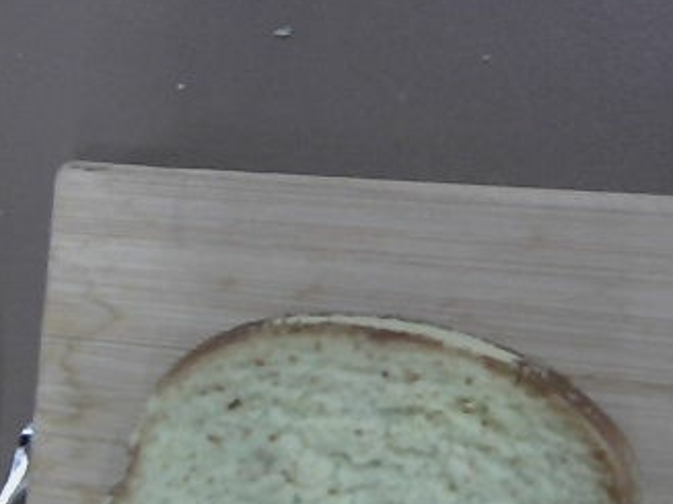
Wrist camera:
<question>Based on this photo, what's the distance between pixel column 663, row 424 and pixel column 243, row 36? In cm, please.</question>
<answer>My estimate is 13.6 cm.</answer>
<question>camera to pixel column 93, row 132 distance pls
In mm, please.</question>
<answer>Around 248 mm.</answer>
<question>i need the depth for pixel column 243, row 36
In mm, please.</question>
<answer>It's roughly 239 mm from the lens.</answer>
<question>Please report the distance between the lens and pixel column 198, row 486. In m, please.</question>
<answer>I'd estimate 0.197 m.</answer>
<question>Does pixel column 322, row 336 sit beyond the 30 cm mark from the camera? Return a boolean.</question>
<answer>False</answer>
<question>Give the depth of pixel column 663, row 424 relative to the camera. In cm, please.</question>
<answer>The camera is 19.4 cm from pixel column 663, row 424.</answer>
